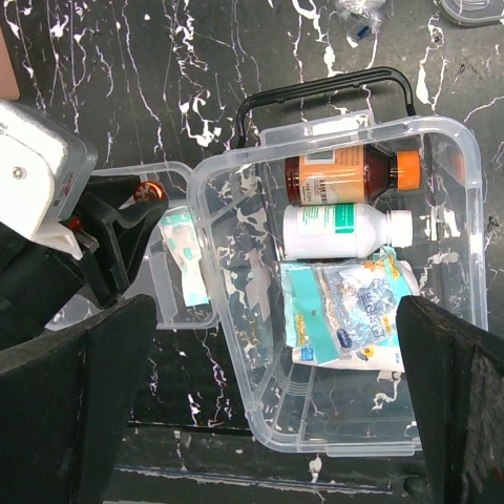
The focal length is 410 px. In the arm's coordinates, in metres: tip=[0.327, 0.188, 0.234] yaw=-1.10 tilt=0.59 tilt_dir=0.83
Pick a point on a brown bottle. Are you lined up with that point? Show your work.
Brown bottle: at (350, 173)
Going straight down, the gripper lands at: (335, 203)
Gap right in the picture ≈ 0.011 m
Gap up in the picture ≈ 0.025 m
Picture right, in the arm's axes = (cos(yaw), sin(yaw)) = (cos(-1.10), sin(-1.10)) = (0.454, -0.891)
Picture up, in the arm's axes = (-sin(yaw), cos(yaw)) = (0.891, 0.454)
Move = gap right · picture right + gap up · picture up = 0.011 · (0.454, -0.891) + 0.025 · (0.891, 0.454) = (0.027, 0.002) m
Target = tip + move = (0.327, 0.188) + (0.027, 0.002) = (0.354, 0.190) m
Distance to move = √(0.027² + 0.002²) = 0.027 m
Lined up (within 0.02 m)? 0.027 ≥ 0.02, so no
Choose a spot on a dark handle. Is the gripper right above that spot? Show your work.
Dark handle: at (354, 79)
Going straight down, the gripper lands at: (335, 203)
Gap right in the picture ≈ 0.013 m
Gap up in the picture ≈ 0.085 m
Picture right, in the arm's axes = (cos(yaw), sin(yaw)) = (cos(-1.10), sin(-1.10)) = (0.454, -0.891)
Picture up, in the arm's axes = (-sin(yaw), cos(yaw)) = (0.891, 0.454)
Move = gap right · picture right + gap up · picture up = 0.013 · (0.454, -0.891) + 0.085 · (0.891, 0.454) = (0.082, 0.027) m
Target = tip + move = (0.327, 0.188) + (0.082, 0.027) = (0.409, 0.215) m
Distance to move = √(0.082² + 0.027²) = 0.086 m
Lined up (within 0.02 m)? 0.086 ≥ 0.02, so no
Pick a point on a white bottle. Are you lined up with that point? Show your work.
White bottle: at (350, 230)
Going straight down, the gripper lands at: (335, 203)
Gap right in the picture ≈ 0.013 m
Gap up in the picture ≈ -0.018 m
Picture right, in the arm's axes = (cos(yaw), sin(yaw)) = (cos(-1.10), sin(-1.10)) = (0.454, -0.891)
Picture up, in the arm's axes = (-sin(yaw), cos(yaw)) = (0.891, 0.454)
Move = gap right · picture right + gap up · picture up = 0.013 · (0.454, -0.891) + (-0.018) · (0.891, 0.454) = (-0.010, -0.020) m
Target = tip + move = (0.327, 0.188) + (-0.010, -0.020) = (0.317, 0.168) m
Distance to move = √((-0.010)² + (-0.020)²) = 0.022 m
Lined up (within 0.02 m)? 0.022 ≥ 0.02, so no
